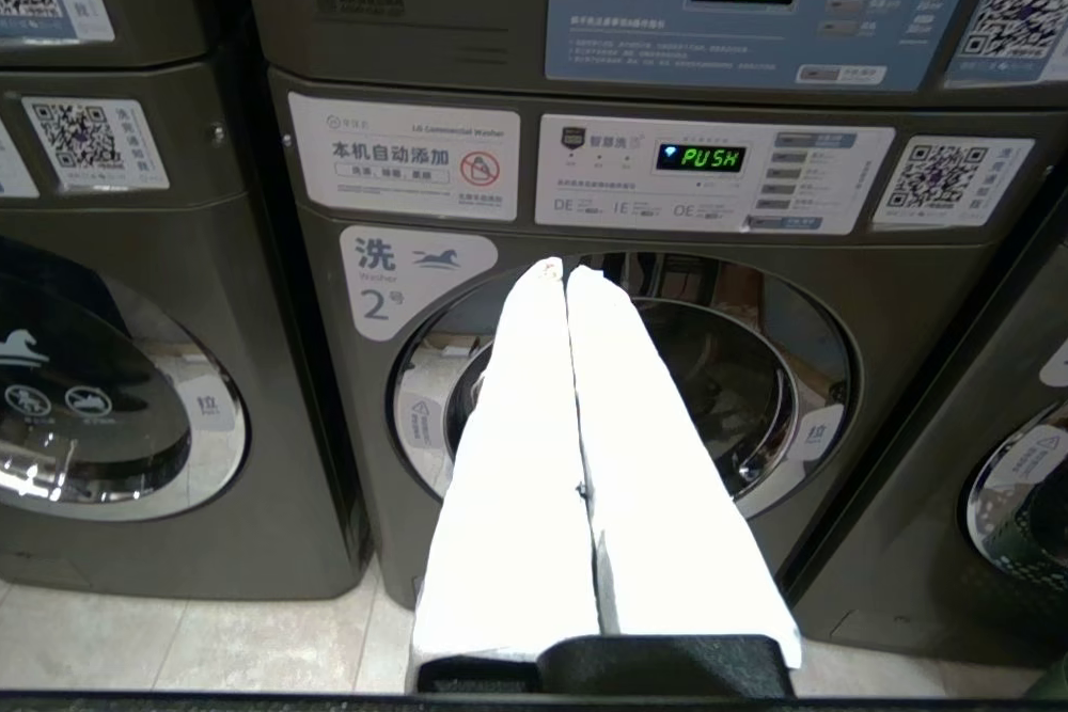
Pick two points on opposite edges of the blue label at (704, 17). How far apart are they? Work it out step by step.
Actual span ~ 28.1 cm
Edge pixels: (548, 17), (951, 17)
Span in the image = 951 - 548 = 403 px
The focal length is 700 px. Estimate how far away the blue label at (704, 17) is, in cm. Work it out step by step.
Distance = focal length * actual span / span in the image = 700 * 28.1 / 403 = 48.8 cm
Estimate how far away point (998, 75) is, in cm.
52.1
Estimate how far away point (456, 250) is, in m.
0.652
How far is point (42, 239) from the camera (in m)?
0.677
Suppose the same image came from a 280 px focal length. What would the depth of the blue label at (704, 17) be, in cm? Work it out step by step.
Distance = focal length * actual span / span in the image = 280 * 28.1 / 403 = 19.5 cm
